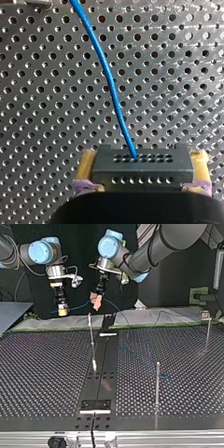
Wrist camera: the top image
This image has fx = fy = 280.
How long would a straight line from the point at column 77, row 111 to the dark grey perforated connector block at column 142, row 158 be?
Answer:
Roughly 25.0 centimetres in a straight line.
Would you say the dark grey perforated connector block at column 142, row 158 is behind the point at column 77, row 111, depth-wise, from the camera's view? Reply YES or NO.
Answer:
NO
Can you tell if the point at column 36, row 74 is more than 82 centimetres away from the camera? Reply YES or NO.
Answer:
NO
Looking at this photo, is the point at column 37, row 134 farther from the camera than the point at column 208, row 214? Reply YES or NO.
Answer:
YES
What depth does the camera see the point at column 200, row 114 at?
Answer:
The point at column 200, row 114 sits about 34.9 centimetres away.
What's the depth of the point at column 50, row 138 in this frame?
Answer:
Close to 37.7 centimetres.
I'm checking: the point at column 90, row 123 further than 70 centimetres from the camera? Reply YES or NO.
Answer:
NO
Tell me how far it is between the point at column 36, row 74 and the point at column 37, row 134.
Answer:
They're about 7.9 centimetres apart.
